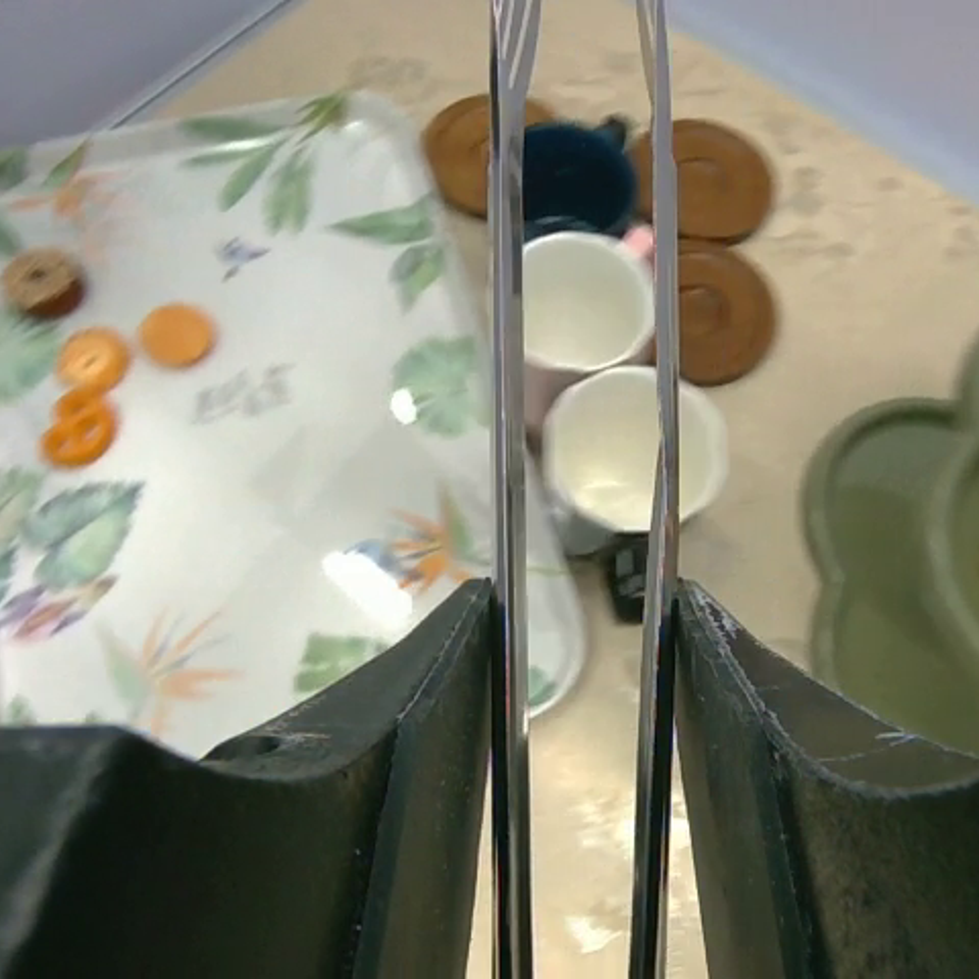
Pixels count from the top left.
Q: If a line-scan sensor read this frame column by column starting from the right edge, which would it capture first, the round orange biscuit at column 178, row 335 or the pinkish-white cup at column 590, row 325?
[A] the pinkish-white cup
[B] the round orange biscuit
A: A
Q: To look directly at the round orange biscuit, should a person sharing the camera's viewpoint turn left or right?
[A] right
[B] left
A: B
